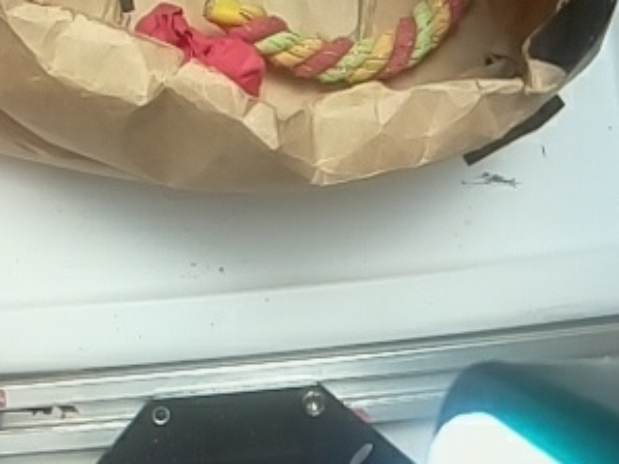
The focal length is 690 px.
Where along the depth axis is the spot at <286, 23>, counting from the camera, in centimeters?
29
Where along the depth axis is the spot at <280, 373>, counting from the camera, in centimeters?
29
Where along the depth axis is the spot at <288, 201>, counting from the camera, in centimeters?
29
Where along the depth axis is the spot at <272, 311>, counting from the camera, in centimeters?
29
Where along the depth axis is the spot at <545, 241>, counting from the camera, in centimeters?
31
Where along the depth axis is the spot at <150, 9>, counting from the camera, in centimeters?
28
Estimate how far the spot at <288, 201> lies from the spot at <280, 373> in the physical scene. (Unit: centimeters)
7
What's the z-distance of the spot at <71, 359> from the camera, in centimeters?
27
